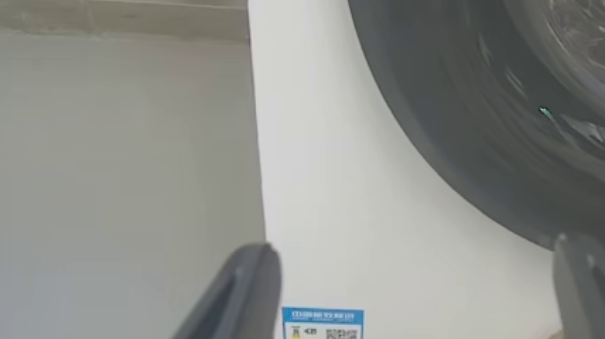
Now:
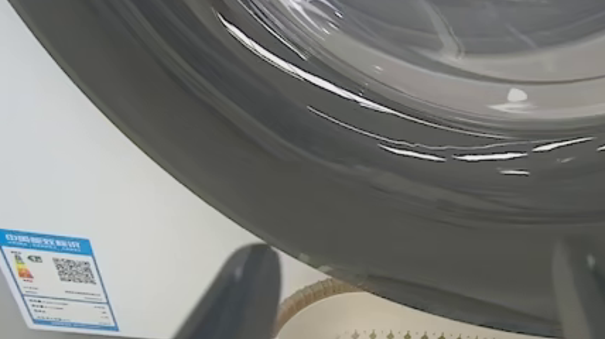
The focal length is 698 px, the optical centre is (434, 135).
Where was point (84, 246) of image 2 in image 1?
[357, 316]
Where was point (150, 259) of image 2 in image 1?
[410, 322]
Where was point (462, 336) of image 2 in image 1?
out of view
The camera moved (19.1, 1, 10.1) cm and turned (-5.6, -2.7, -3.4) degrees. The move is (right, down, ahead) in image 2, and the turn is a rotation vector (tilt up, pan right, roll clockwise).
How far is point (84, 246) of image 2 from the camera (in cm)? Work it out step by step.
In image 1: (357, 316)
Lens distortion: small
Without the rotation = (357, 316) rotated by (5.6, 2.7, 3.4) degrees = (383, 240)
Parallax in x = 383 − 84 = 299 px
Pixels from centre = 383 − 434 = -51 px
Depth = (focal length × move right − pixels from centre × move ahead) ÷ parallax = (698 × 19.1 − (-51) × 10.1) ÷ 299 = (13331.8 − (-515.1)) ÷ 299 = 13846.9 ÷ 299 = 46.3 cm
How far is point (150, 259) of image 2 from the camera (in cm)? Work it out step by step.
In image 1: (410, 322)
Lens distortion: small
Without the rotation = (410, 322) rotated by (5.6, 2.7, 3.4) degrees = (434, 250)
Parallax in x = 434 − 150 = 284 px
Pixels from centre = 434 − 434 = 0 px
Depth = (focal length × move right − pixels from centre × move ahead) ÷ parallax = (698 × 19.1 − 0 × 10.1) ÷ 284 = (13331.8 − 0) ÷ 284 = 13331.8 ÷ 284 = 46.9 cm
